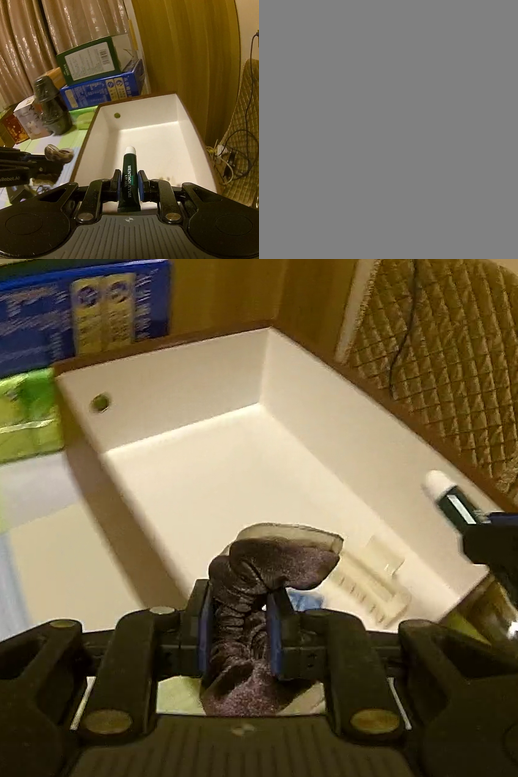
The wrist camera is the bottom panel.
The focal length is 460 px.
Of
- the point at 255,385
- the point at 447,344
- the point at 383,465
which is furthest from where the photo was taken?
the point at 447,344

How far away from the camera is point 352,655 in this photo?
83mm

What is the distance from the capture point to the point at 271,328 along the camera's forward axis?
46.0 centimetres

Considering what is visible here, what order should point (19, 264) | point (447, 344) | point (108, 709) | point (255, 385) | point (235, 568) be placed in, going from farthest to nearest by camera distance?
1. point (447, 344)
2. point (255, 385)
3. point (19, 264)
4. point (235, 568)
5. point (108, 709)

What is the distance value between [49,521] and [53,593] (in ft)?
0.26

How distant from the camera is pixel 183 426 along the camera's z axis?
0.50 metres

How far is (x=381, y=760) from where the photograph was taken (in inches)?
2.16

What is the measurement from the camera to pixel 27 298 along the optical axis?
0.32m

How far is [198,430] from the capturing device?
1.669 feet

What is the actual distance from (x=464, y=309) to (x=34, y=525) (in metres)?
0.70

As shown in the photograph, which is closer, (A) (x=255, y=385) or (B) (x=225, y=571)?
(B) (x=225, y=571)

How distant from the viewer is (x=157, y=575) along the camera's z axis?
257mm

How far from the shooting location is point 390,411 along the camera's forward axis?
37.5 cm

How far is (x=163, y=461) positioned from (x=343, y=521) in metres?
0.20

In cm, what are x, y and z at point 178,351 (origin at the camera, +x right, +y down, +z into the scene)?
(-7.8, -16.1, 41.7)

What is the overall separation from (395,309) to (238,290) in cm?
32.1

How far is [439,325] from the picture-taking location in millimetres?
691

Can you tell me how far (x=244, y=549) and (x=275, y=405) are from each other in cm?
39.0

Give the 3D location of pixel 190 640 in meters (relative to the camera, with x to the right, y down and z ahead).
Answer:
(-0.015, 0.028, 0.100)

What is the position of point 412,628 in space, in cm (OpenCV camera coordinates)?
(3.3, 2.4, 9.4)

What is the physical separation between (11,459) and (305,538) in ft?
1.28

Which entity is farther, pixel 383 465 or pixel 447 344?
pixel 447 344

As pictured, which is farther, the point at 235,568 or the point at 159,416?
the point at 159,416
